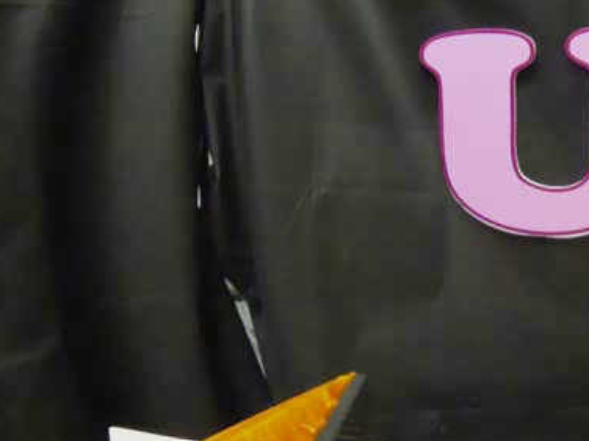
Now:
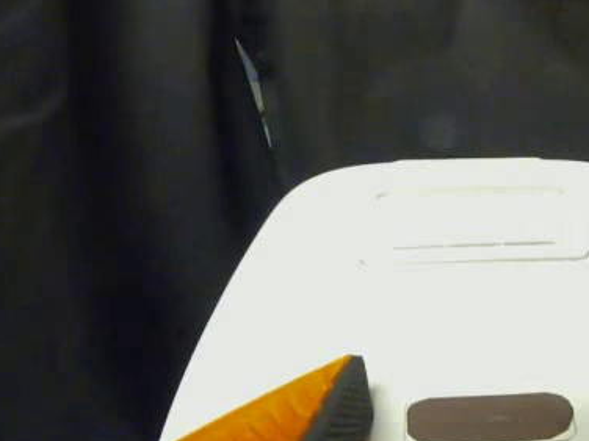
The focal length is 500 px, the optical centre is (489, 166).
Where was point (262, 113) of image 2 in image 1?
[257, 352]
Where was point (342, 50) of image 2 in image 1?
[331, 292]
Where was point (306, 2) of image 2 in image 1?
[292, 241]
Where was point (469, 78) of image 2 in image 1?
[459, 327]
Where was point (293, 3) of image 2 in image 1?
[280, 241]
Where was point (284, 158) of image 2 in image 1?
[278, 383]
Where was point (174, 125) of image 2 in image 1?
[168, 359]
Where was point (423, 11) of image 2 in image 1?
[411, 260]
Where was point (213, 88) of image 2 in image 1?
[204, 322]
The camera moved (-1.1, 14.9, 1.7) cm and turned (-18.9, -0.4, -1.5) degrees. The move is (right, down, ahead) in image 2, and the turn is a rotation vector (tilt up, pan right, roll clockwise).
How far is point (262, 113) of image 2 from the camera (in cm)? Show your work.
Match in image 1: (257, 352)
Lens distortion: too large to triangulate
Depth ≈ 68.7 cm
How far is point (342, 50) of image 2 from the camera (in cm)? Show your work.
Match in image 1: (331, 292)
Lens distortion: too large to triangulate
Depth ≈ 63.7 cm
